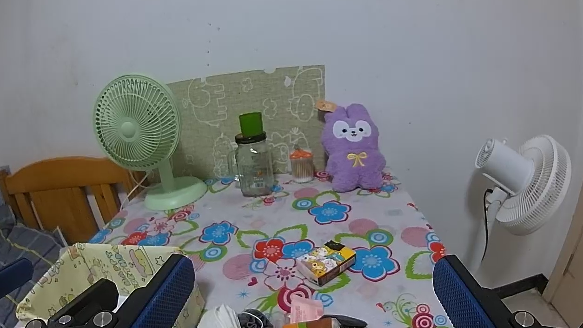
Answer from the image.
<question>From the camera's view, to catch the white floor fan before it topples sideways into the purple plush rabbit, put the support on its left or right side?
a: right
b: left</question>
<answer>b</answer>
<question>Panning a tight window horizontally from the white floor fan toward the pink packet at (305, 310): is that a pan to the right or left?
a: right
b: left</question>
<answer>b</answer>
<question>If each were laid down on its own shelf, which would need the longer shelf, the purple plush rabbit or the small printed carton at (327, 261)?
a: the purple plush rabbit
b: the small printed carton</question>
<answer>a</answer>
<question>If a slot were just wide enough for the small printed carton at (327, 261) to pass through, could the purple plush rabbit pass through it too?
a: yes
b: no</question>
<answer>b</answer>
